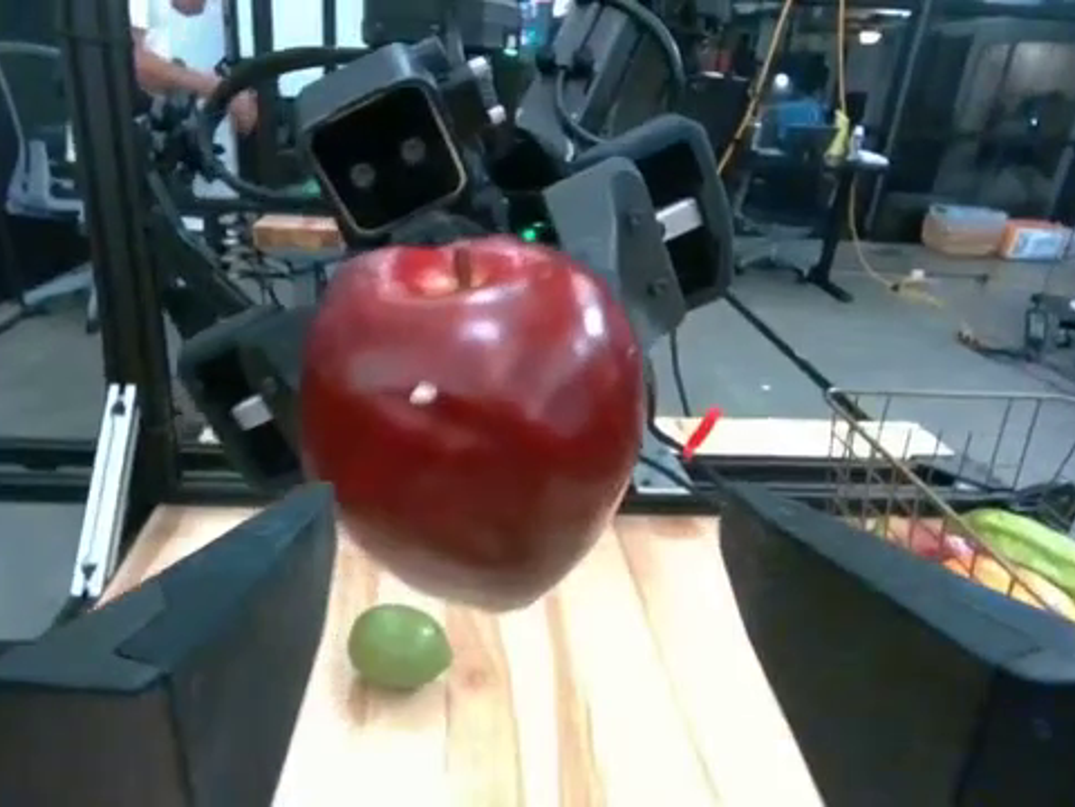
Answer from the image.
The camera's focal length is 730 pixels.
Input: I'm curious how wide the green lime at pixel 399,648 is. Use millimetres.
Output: Around 58 mm, I'd say.
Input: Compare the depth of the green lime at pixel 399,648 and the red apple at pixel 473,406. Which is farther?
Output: The green lime is the more distant one.
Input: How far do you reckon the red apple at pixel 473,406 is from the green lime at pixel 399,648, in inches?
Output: Roughly 12.2 in.
